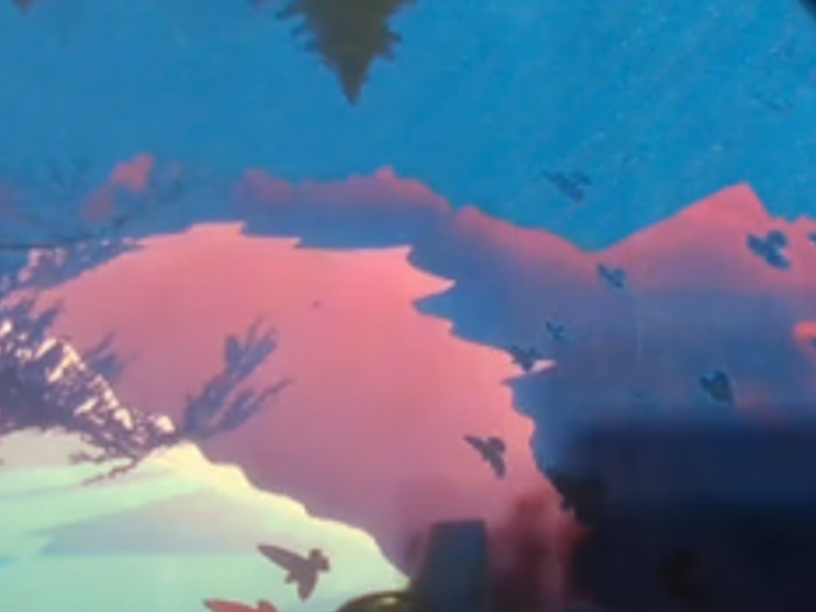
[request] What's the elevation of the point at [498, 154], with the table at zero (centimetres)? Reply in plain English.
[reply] It's 0.0 cm up.
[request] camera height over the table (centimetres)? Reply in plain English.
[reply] It's 42.1 cm up.
